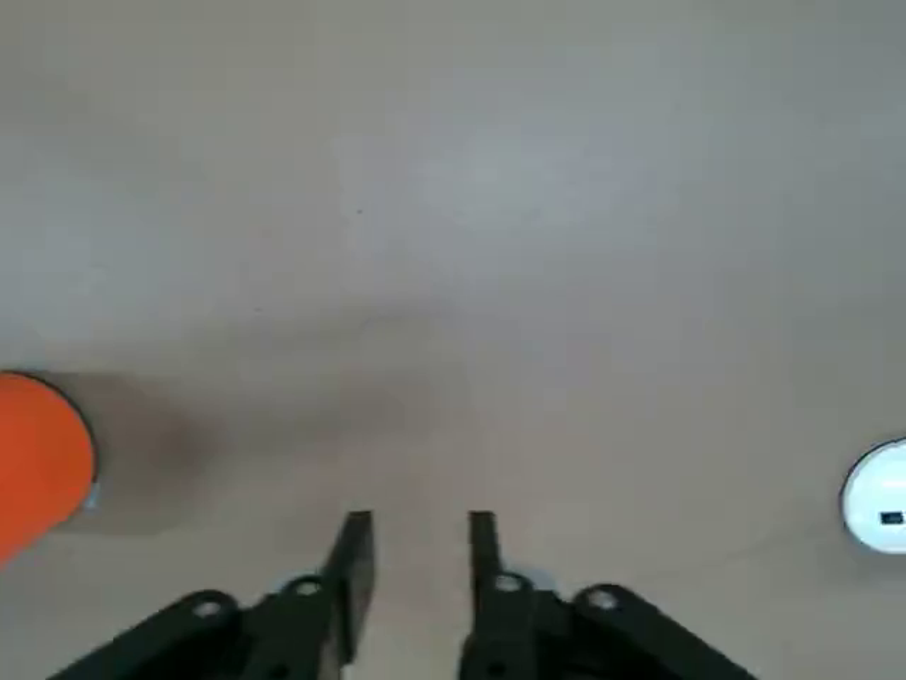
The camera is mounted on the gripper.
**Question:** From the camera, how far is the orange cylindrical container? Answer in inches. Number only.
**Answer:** 21.1

